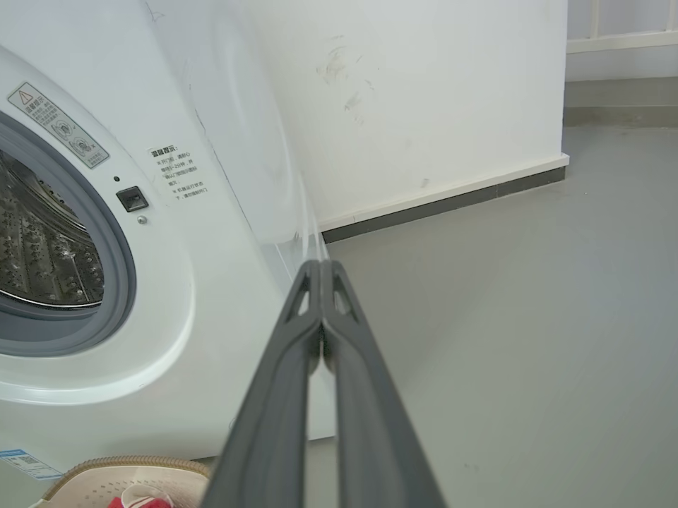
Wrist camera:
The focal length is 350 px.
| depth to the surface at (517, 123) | 89 centimeters. |
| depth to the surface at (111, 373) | 46 centimeters. |
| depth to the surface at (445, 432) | 55 centimeters. |
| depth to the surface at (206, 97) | 30 centimeters. |
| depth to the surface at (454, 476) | 50 centimeters. |
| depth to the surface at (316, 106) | 85 centimeters. |
